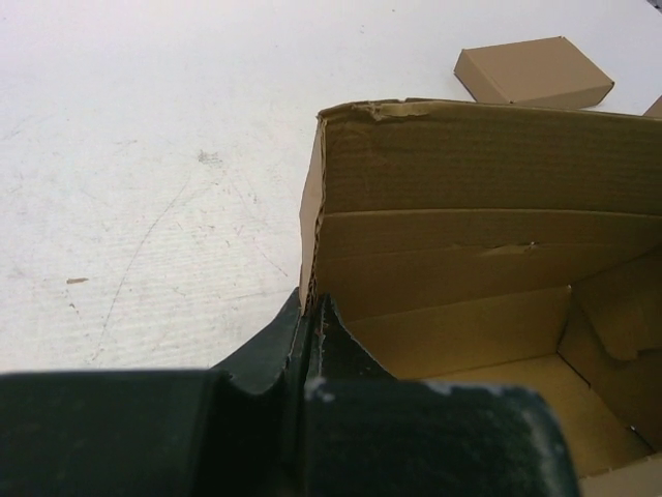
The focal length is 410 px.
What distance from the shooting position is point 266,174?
0.321m

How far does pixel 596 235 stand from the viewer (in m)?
0.185

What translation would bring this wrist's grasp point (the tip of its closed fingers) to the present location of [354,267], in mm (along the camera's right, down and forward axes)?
(16, -11, 23)

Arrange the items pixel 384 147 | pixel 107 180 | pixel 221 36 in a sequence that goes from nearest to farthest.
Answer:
pixel 384 147 → pixel 107 180 → pixel 221 36

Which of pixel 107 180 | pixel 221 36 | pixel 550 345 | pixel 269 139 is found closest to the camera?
pixel 550 345

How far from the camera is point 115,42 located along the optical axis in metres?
0.389

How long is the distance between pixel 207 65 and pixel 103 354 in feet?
0.927

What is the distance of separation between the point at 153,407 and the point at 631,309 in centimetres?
25.0

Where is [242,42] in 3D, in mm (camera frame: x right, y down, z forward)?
(-88, -214, 412)

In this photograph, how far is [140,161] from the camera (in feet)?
1.028

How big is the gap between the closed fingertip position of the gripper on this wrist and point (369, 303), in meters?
0.063

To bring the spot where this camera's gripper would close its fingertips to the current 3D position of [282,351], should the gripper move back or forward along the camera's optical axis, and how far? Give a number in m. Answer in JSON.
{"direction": "back", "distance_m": 0.061}

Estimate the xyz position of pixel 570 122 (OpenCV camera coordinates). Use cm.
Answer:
(7.6, -4.1, 12.6)

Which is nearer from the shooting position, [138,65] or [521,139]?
[521,139]

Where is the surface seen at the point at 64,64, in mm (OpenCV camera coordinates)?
(-239, -170, 364)

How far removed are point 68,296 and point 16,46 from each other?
0.278 meters

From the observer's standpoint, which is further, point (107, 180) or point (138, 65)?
point (138, 65)

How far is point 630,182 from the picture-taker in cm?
15.5

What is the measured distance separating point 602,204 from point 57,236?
0.313 metres

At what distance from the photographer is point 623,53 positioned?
49.0 cm

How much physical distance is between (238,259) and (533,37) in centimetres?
45.7

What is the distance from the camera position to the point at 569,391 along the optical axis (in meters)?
0.248

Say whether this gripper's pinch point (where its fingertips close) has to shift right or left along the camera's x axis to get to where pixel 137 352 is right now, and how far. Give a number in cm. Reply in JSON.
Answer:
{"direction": "left", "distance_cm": 10.7}

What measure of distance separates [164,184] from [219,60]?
6.43 inches

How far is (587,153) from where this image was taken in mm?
138

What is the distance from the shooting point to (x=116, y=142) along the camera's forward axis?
321 mm

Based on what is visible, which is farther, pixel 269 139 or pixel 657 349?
pixel 269 139
